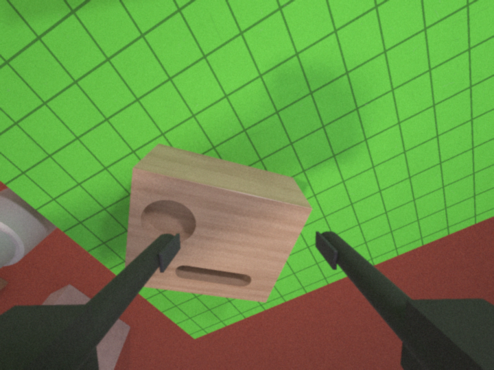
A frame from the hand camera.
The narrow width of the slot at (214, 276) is 2 centimetres.
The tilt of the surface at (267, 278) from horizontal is 0 deg.
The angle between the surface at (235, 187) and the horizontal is 90 deg.
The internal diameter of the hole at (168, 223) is 5 centimetres.
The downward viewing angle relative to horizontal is 63 deg.
